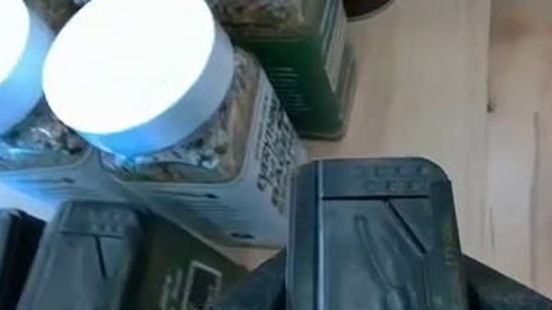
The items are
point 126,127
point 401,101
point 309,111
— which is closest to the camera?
point 126,127

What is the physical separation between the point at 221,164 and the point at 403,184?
0.055 meters

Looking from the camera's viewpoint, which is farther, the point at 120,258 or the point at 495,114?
the point at 495,114

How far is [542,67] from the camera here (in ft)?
0.812

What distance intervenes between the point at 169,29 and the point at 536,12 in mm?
235

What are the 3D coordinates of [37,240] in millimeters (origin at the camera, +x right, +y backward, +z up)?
(-66, -138, -24)

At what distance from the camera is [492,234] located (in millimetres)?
217

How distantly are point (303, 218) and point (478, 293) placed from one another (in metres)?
0.033

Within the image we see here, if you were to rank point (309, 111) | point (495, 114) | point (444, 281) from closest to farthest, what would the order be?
point (444, 281), point (309, 111), point (495, 114)

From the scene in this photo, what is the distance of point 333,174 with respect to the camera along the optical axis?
0.092 m

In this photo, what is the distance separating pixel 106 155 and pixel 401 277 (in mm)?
85

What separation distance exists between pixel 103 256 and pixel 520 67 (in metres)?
0.232

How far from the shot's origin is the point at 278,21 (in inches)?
5.79

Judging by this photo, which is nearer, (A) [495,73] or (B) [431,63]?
(B) [431,63]

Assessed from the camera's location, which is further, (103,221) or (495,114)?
(495,114)

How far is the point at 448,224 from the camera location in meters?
0.083

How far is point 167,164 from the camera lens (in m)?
0.125

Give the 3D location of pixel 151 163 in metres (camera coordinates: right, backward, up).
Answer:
(-0.031, -0.125, -0.002)

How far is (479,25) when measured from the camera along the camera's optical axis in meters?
0.220

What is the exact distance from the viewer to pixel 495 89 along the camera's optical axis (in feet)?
0.820

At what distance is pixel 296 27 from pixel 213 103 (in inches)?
1.86

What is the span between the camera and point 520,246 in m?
0.211

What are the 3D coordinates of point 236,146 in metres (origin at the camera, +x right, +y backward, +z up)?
(-0.010, -0.130, 0.002)
